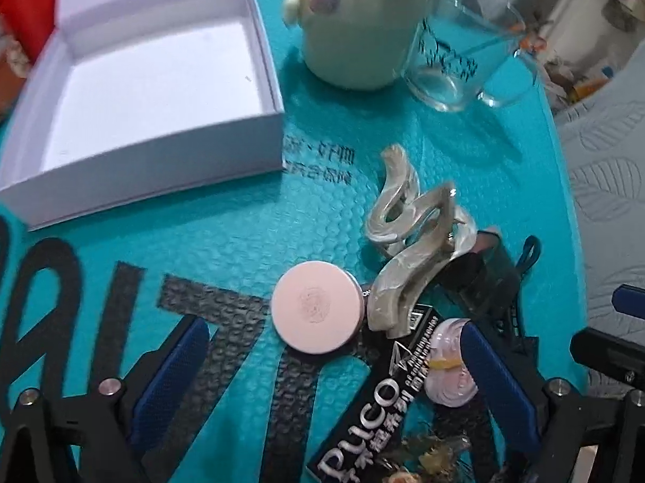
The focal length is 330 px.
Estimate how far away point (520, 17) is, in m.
0.20
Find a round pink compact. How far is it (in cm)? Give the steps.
Location: (317, 310)
Opposite edges: (302, 352), (332, 264)
Size in pixels = sqrt((332 - 302)**2 + (352 - 264)**2) = 93 px
True size ~ 5.0 cm
Distance from the camera = focal length * true size / size in pixels = 330 * 5.0 / 93 = 17.7 cm
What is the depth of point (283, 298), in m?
0.17
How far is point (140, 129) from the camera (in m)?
0.23
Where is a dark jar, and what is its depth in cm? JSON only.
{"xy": [482, 278], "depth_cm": 18.5}
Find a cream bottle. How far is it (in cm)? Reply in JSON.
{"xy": [365, 26], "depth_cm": 20.0}
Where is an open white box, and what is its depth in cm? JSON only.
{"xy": [147, 95], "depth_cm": 24.4}
